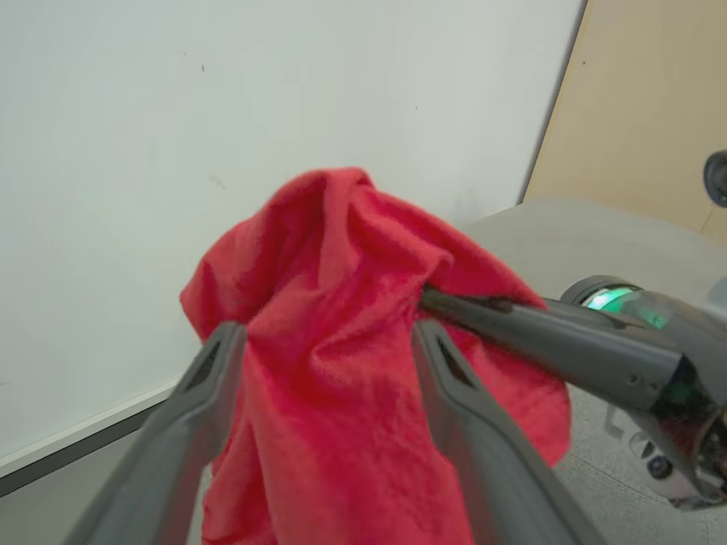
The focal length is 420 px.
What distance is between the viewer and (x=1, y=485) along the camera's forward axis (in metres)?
0.539

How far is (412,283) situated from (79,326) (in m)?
0.622

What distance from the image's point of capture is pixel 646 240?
0.968 meters

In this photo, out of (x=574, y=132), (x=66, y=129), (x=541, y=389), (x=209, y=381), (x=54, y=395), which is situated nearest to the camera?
(x=209, y=381)

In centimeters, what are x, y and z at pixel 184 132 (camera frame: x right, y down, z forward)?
(-26.4, -20.8, 60.4)

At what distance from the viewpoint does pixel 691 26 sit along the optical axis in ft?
3.973

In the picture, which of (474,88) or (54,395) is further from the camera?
(474,88)

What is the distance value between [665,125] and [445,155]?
0.666 m

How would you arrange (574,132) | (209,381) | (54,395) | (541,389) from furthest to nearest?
(574,132) → (54,395) → (541,389) → (209,381)

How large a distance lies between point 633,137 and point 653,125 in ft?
0.182

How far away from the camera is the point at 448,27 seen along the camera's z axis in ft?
3.349

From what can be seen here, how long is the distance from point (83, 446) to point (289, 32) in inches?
30.39

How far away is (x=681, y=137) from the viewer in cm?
129.9

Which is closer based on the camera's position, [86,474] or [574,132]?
[86,474]

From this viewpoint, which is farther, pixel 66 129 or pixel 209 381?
pixel 66 129

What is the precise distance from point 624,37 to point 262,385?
161.9 centimetres

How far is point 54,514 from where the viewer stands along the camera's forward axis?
549 millimetres

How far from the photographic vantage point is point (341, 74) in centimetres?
80.9

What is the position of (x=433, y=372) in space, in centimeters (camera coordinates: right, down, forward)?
(1.5, 2.1, 8.7)

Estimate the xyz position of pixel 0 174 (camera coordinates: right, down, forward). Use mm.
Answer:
(-421, -116, 439)

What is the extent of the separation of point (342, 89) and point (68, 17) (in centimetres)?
48.4

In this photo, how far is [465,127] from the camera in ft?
4.148

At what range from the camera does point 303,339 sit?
12.4 cm
